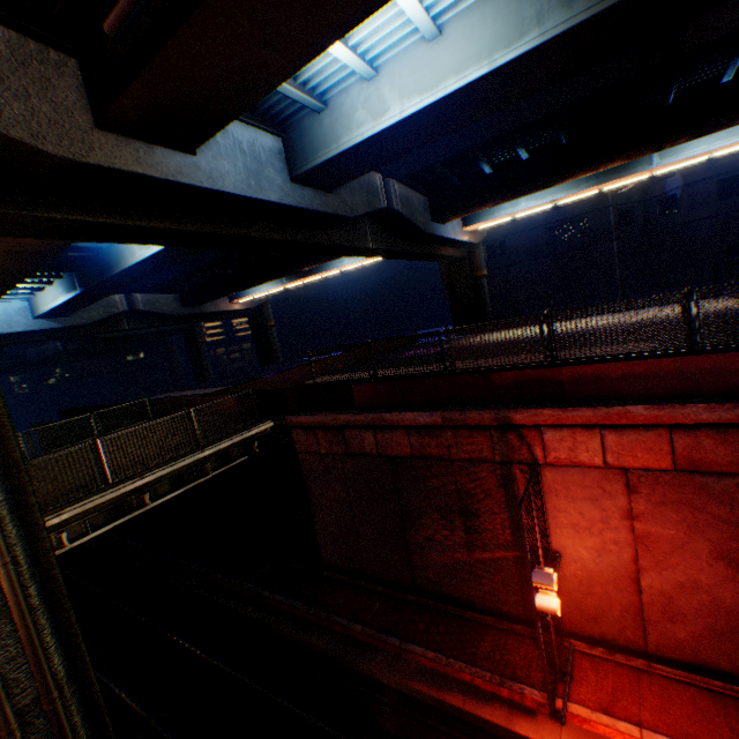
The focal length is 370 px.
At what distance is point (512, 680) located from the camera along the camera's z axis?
29.0 ft

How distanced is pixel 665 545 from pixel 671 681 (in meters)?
3.13

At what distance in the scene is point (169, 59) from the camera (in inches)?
241

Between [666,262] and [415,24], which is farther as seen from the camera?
[666,262]

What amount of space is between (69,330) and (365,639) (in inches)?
1257

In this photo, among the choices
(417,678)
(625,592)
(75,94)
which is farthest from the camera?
(417,678)

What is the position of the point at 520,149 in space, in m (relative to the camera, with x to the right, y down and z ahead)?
(6.82, -9.95, 16.72)

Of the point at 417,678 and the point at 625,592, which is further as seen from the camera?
the point at 417,678

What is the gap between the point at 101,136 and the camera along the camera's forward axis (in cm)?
740

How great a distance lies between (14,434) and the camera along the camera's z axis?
7.01 m

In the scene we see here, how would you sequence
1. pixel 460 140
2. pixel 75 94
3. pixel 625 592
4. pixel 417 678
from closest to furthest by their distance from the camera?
pixel 75 94 < pixel 625 592 < pixel 417 678 < pixel 460 140

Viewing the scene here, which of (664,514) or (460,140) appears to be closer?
(664,514)

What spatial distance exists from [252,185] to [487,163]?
13.1 meters

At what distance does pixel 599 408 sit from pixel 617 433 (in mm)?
699

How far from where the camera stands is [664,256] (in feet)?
109

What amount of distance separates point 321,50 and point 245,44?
1.33 metres

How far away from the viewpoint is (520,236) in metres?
37.6

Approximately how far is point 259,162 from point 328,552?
1344cm

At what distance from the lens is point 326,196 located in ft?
43.4

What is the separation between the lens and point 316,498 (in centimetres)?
1367

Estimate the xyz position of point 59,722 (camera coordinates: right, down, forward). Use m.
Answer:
(-5.29, 6.02, 6.31)

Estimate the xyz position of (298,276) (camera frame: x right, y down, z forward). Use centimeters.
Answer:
(-655, -857, 3406)

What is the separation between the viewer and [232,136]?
33.0ft
